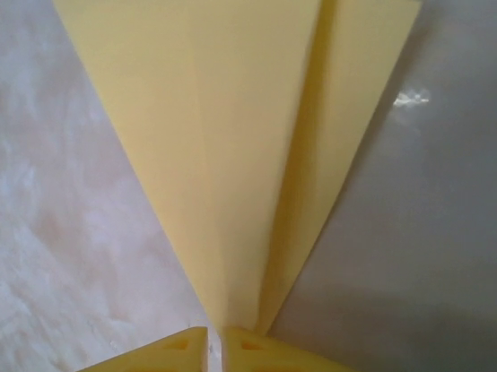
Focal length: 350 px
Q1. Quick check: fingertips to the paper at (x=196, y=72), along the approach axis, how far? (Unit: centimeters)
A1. 2.1 centimeters from the fingertips.

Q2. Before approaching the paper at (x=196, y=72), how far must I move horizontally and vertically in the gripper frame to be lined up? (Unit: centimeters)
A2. Go 0.5 centimeters left and 6.6 centimeters up.

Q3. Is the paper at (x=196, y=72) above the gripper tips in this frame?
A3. Yes.

